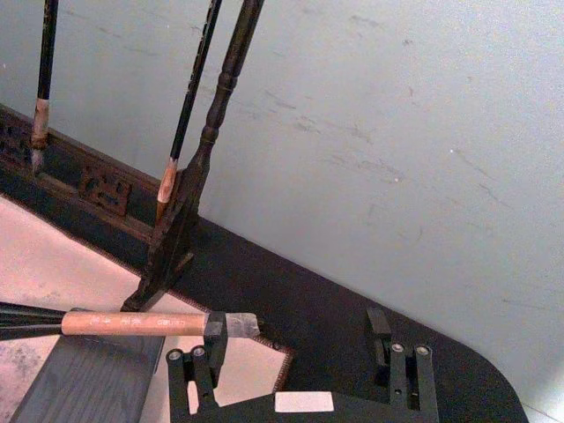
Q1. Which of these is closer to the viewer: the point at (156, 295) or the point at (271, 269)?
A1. The point at (156, 295).

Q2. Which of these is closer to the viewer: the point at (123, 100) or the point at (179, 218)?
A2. The point at (179, 218).

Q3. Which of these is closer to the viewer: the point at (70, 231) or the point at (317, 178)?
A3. The point at (70, 231).

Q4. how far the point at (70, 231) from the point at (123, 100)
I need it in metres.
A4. Approx. 0.197 metres.

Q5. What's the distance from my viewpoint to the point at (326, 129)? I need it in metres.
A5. Approx. 0.396 metres.

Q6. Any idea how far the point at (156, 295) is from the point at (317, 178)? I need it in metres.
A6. Approx. 0.224 metres.

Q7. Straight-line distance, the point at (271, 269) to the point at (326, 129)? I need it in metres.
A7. Approx. 0.180 metres.

